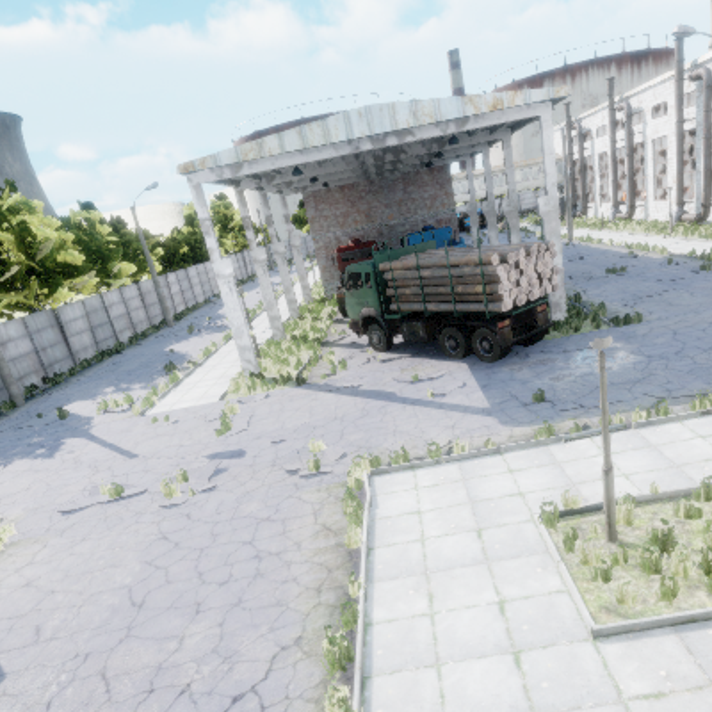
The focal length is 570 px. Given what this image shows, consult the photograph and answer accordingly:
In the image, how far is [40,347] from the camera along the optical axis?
3317 cm

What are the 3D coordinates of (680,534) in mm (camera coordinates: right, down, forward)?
(5098, 2801, 8235)

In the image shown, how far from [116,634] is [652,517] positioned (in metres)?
9.00

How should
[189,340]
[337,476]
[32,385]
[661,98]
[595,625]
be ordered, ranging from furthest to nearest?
[661,98], [189,340], [32,385], [337,476], [595,625]

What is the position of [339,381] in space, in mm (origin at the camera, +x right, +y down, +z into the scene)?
(-551, 1057, 21073)

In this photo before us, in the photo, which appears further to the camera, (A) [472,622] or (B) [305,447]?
(B) [305,447]

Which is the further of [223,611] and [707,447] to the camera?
[707,447]

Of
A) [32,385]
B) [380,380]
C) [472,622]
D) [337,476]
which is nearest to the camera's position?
[472,622]

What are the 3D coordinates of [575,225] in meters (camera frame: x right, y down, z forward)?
(23.50, -13.52, 61.12)

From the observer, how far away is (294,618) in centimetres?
839

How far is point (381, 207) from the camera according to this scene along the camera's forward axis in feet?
140

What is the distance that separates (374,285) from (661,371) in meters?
11.4

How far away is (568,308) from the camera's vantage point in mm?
23261

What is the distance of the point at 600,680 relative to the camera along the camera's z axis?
19.6 feet

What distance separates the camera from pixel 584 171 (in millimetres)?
66929

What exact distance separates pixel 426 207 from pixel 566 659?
38855mm

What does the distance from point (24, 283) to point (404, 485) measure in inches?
1246

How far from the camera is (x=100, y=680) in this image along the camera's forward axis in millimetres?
8014

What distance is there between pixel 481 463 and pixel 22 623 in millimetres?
9203

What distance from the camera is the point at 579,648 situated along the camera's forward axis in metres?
6.52

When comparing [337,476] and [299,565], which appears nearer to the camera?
[299,565]

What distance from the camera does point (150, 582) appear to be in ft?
33.9

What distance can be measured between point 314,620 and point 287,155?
18.0m
